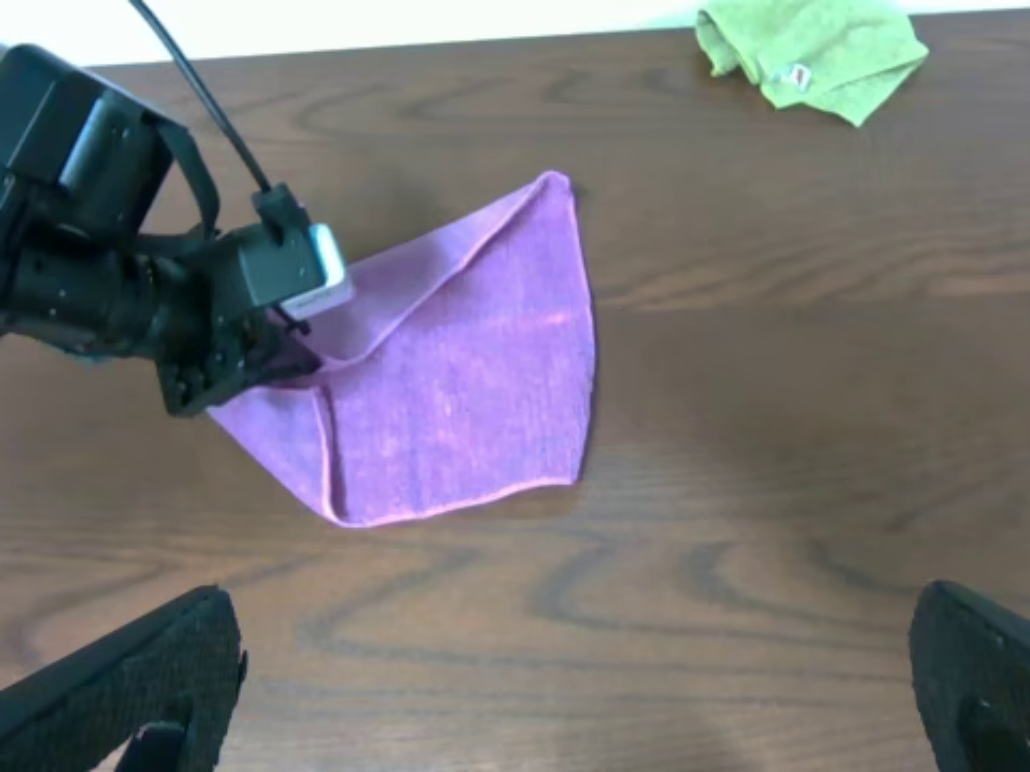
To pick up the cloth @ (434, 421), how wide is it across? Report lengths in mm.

About 254 millimeters.

